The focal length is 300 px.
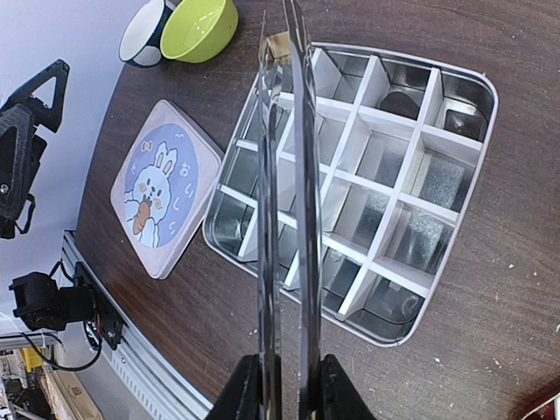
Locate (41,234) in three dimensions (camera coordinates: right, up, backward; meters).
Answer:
(-0.540, -0.059, -0.505)

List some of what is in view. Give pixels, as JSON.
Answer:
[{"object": "open divided tin", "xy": [376, 176]}]

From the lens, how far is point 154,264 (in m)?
0.344

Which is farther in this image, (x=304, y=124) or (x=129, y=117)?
(x=129, y=117)

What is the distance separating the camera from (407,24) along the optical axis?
223 mm

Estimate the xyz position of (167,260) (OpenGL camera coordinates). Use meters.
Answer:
(-0.139, -0.063, -0.331)

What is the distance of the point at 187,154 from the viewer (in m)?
0.333

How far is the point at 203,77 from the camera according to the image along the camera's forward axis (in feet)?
1.138

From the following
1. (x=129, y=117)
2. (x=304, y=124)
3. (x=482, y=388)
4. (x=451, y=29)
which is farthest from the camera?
(x=129, y=117)

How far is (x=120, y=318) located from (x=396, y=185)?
435 millimetres

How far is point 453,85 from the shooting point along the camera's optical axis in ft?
0.572

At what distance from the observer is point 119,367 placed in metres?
0.394

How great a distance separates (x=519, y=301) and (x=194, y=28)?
0.470 m

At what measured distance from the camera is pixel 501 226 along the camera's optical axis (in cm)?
17.7

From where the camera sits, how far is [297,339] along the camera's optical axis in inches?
9.85

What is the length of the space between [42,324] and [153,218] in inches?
10.02

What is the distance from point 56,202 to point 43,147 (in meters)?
0.361

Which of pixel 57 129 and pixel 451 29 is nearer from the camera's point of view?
pixel 451 29
